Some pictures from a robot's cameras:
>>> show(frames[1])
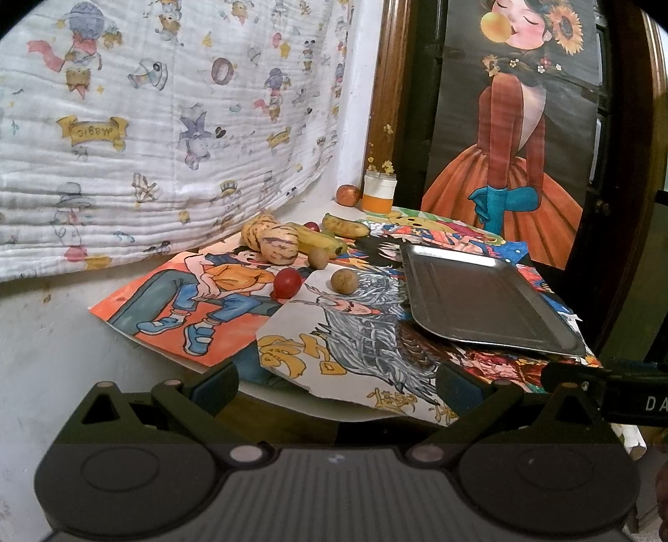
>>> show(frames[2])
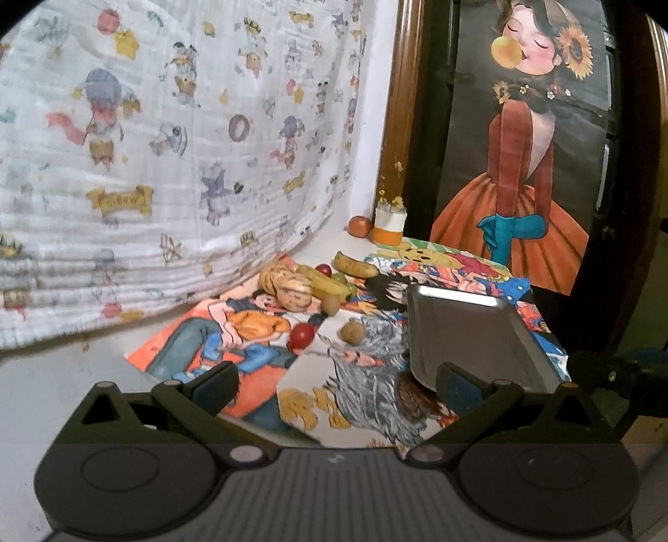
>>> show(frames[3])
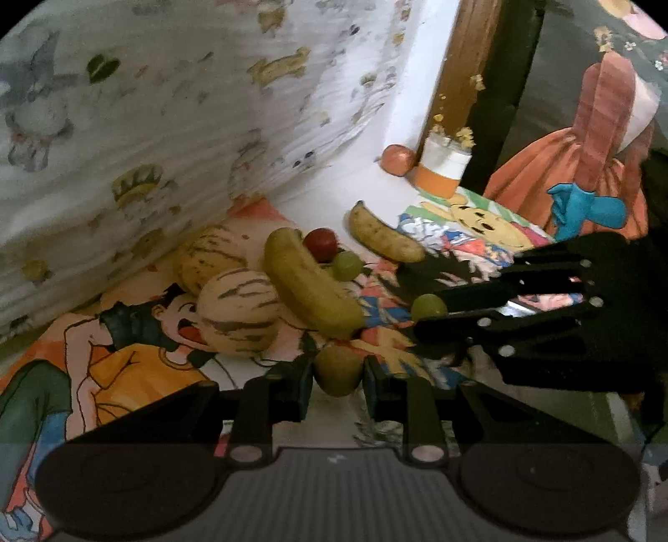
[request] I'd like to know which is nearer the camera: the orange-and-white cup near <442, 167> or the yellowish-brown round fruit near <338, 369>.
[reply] The yellowish-brown round fruit is nearer the lens.
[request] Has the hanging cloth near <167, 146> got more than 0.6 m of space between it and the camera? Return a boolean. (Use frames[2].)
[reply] False
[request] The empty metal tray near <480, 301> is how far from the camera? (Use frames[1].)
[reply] Maybe 0.362 m.
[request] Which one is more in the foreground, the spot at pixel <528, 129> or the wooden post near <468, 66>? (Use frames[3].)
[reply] The wooden post near <468, 66> is nearer the lens.
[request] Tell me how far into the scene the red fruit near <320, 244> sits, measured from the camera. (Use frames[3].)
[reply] Roughly 0.265 m.
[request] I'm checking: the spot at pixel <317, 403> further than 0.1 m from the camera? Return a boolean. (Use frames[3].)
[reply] True
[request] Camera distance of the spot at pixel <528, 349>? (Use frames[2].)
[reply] It's roughly 0.383 m from the lens.
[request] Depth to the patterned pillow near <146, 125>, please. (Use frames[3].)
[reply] Depth: 0.130 m.
